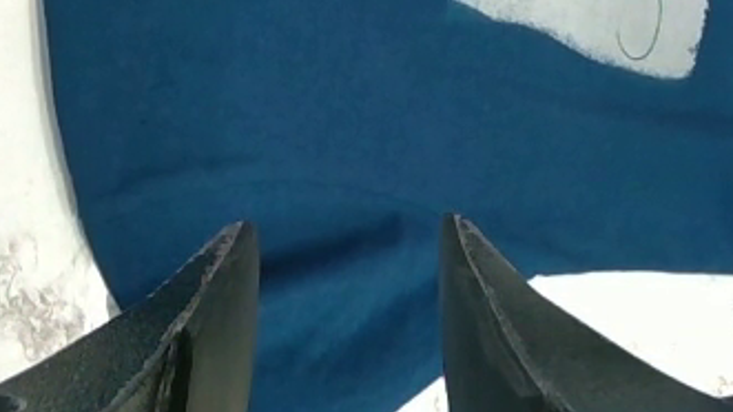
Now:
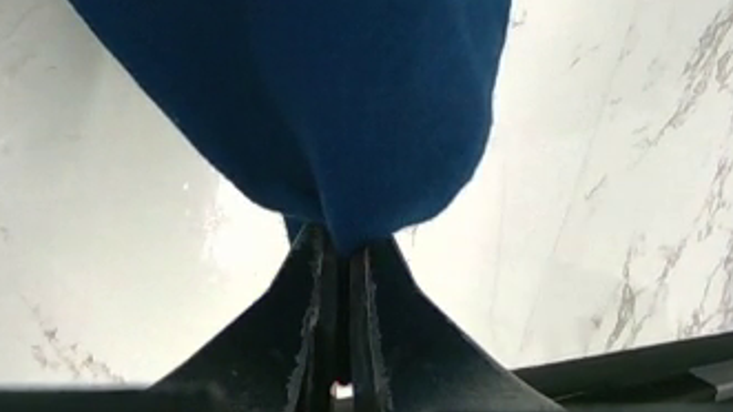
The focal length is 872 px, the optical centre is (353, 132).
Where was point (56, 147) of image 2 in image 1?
hidden
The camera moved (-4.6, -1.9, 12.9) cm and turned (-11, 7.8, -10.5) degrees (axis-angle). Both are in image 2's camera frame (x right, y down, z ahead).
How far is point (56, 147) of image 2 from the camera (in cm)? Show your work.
Same point in image 1: hidden, so can't triangulate
Depth: about 19.5 cm
